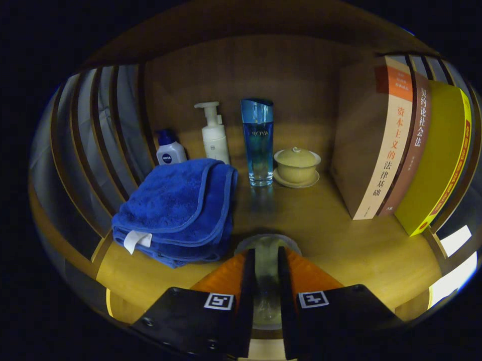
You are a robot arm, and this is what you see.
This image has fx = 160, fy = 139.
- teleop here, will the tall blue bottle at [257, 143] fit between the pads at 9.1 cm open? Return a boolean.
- True
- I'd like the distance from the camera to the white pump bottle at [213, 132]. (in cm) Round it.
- Roughly 30 cm.
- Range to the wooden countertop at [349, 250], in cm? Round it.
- The wooden countertop at [349, 250] sits about 19 cm away.
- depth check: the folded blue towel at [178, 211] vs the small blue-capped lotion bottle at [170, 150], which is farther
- I'd go with the small blue-capped lotion bottle.
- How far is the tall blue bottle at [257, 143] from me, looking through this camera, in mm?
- It's roughly 282 mm from the lens.
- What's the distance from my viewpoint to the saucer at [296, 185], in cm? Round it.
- Around 32 cm.
